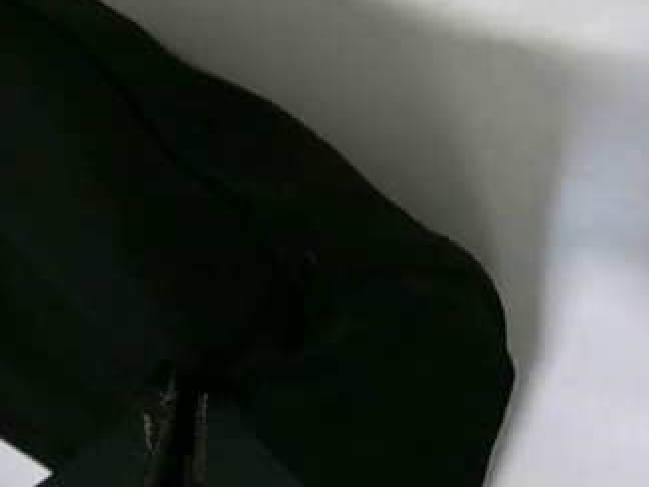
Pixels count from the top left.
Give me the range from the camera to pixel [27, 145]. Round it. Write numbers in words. twenty centimetres
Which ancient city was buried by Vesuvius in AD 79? Pompeii was buried when Vesuvius erupted in AD 79, as was nearby Herculaneum.
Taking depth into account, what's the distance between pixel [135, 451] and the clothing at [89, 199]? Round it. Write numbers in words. eleven centimetres
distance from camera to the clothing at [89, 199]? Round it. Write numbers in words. nineteen centimetres
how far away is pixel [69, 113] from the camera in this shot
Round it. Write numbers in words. twenty centimetres
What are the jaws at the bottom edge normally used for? Gripping and picking things up
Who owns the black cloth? The photo can't show that
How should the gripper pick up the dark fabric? Pinch a fold of it gently and lift slowly so it doesn't snag or slip.
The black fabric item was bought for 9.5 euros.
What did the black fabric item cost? 9.5 euros
